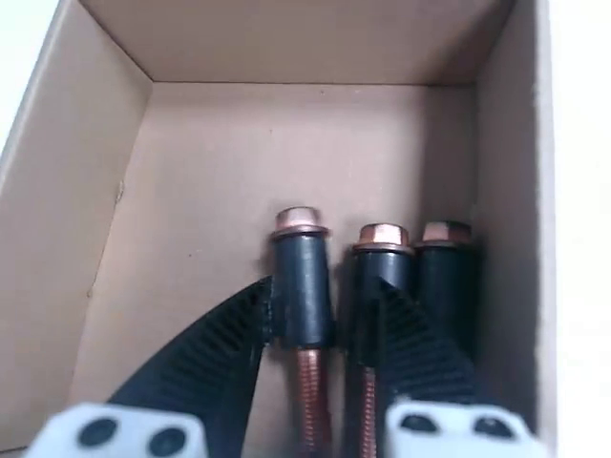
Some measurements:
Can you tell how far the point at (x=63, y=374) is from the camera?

Around 6.1 inches.

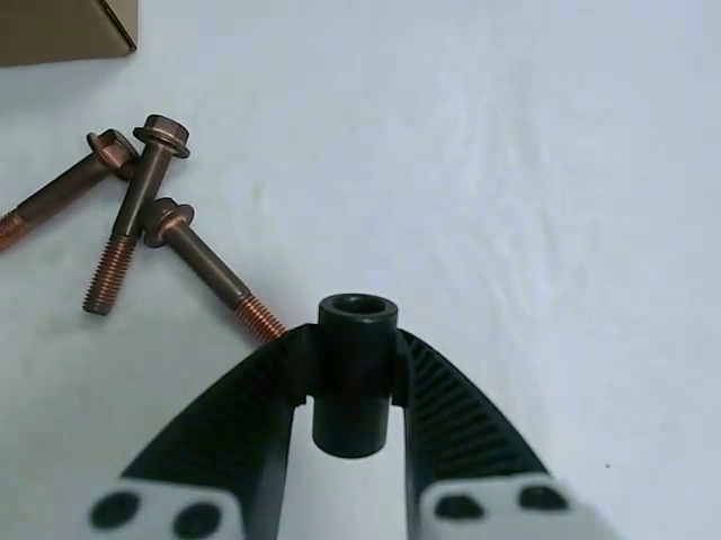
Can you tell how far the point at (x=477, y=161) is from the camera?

Around 7.8 inches.

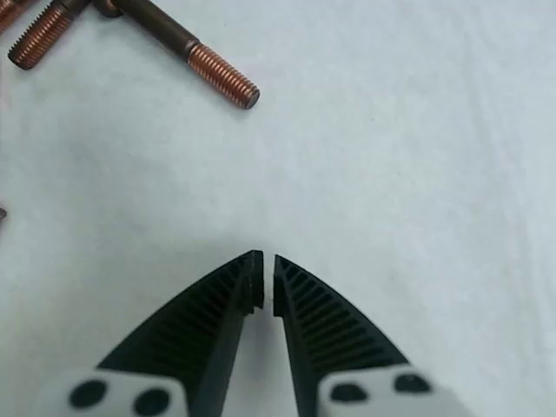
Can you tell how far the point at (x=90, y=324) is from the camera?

Around 5.6 inches.

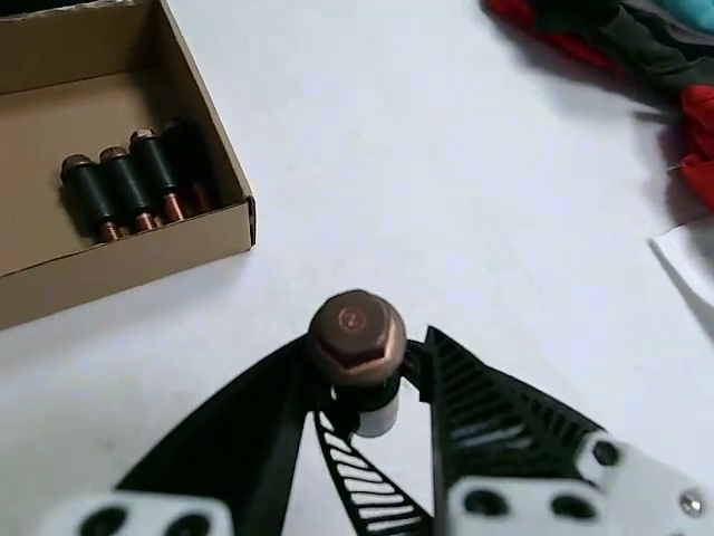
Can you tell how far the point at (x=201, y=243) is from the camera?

Around 10.4 inches.

